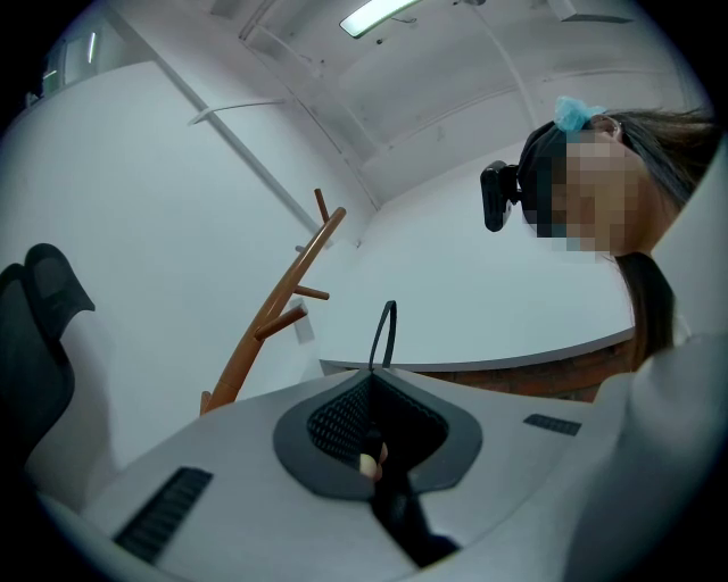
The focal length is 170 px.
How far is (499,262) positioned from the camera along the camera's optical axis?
1.649 ft

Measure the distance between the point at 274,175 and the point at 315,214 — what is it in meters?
0.362

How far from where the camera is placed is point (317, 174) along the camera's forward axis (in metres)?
1.173

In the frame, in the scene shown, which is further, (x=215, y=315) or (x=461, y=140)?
(x=461, y=140)

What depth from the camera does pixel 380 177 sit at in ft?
5.335

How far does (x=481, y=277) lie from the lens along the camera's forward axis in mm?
516

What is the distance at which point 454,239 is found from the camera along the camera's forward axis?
72.5 centimetres

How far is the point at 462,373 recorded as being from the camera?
47.6cm

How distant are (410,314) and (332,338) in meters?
0.392

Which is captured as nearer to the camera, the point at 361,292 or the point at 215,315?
the point at 215,315

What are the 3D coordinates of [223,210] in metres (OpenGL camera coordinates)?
(-0.693, 0.384, -0.659)

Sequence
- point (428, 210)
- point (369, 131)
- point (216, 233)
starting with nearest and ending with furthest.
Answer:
point (216, 233) < point (428, 210) < point (369, 131)

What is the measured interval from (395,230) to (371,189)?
34.87 inches

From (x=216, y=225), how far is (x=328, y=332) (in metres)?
0.754

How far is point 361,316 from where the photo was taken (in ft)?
2.538

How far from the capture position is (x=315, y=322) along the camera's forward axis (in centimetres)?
79.9

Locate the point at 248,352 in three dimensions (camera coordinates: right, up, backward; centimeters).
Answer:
(-16.3, -9.1, -20.6)
